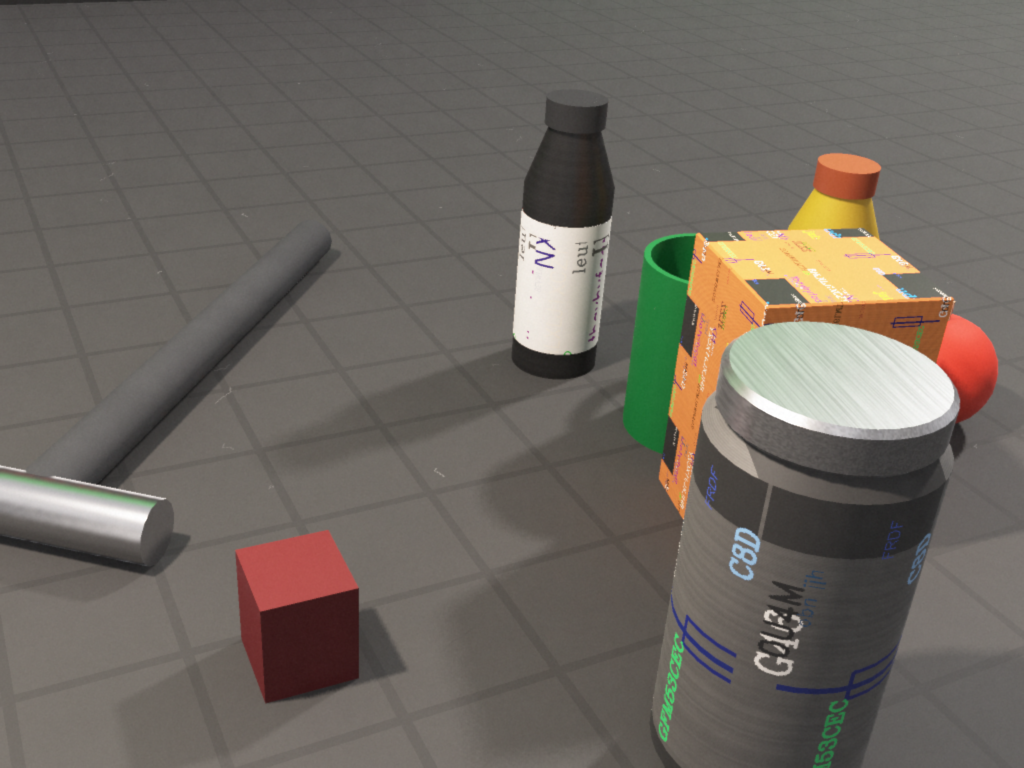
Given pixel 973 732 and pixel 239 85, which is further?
pixel 239 85

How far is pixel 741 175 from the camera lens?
91.4 cm

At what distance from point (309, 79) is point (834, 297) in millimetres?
771

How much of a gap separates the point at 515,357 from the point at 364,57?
25.69 inches

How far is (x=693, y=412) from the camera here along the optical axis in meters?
0.481

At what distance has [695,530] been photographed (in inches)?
13.06

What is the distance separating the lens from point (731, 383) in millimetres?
309

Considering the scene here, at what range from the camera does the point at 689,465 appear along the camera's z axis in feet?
1.604

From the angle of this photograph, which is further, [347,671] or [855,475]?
[347,671]

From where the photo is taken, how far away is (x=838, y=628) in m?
0.316

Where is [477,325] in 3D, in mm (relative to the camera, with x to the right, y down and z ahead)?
(-20, -33, 652)

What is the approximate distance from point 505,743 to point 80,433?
229 mm

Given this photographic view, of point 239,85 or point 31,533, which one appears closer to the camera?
point 31,533

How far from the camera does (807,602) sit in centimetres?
31.2

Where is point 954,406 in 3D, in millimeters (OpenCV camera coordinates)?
(118, 6, 304)

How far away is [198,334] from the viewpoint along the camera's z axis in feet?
1.866

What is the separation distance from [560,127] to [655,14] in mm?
971
